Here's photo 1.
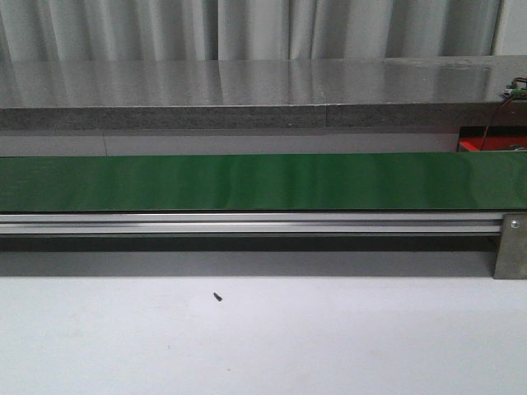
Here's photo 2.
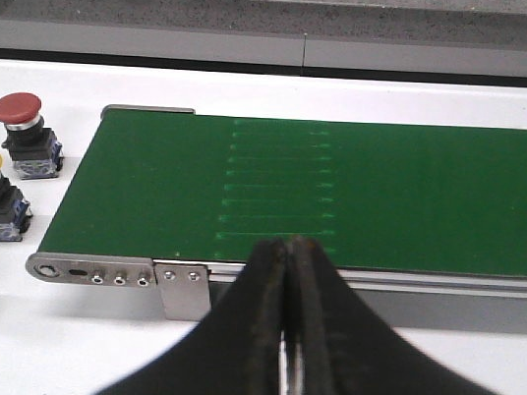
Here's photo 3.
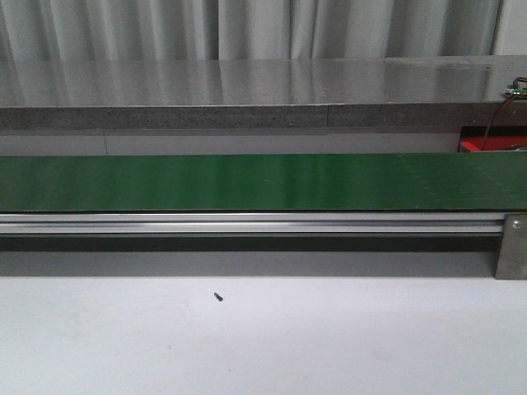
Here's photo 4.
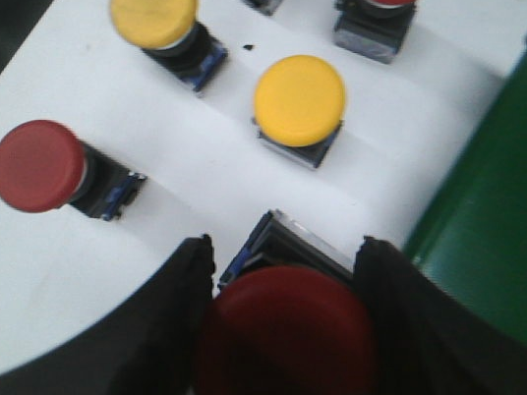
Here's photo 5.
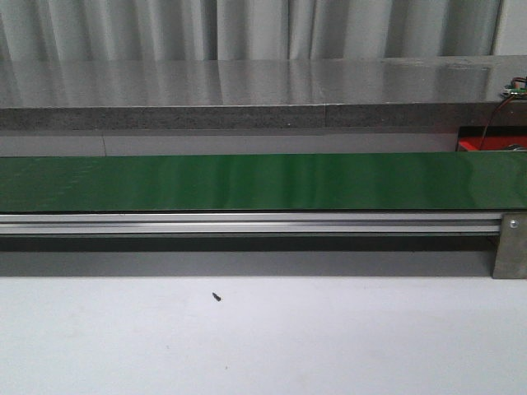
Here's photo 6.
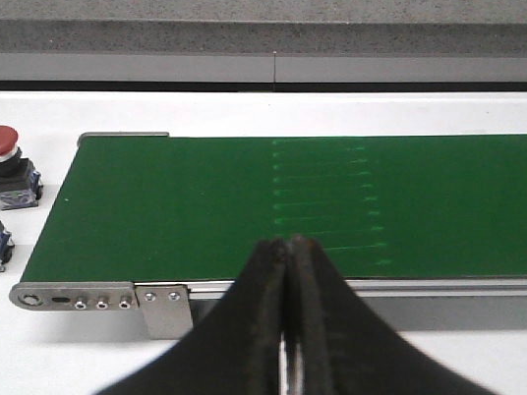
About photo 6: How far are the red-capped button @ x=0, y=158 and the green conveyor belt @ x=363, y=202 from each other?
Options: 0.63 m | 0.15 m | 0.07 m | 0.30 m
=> 0.30 m
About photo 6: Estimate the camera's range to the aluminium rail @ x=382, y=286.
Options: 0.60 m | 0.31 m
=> 0.31 m
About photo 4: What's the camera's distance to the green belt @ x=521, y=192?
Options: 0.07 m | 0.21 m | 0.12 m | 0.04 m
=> 0.21 m
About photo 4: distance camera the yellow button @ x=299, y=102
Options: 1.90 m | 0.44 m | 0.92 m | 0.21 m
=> 0.21 m
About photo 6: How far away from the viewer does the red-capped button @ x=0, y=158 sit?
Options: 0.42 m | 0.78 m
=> 0.42 m
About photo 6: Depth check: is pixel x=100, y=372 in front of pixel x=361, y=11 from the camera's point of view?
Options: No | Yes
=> Yes
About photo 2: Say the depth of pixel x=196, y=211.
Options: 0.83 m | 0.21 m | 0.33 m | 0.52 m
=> 0.33 m
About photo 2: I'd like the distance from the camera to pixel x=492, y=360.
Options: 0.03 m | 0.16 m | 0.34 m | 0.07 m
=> 0.34 m
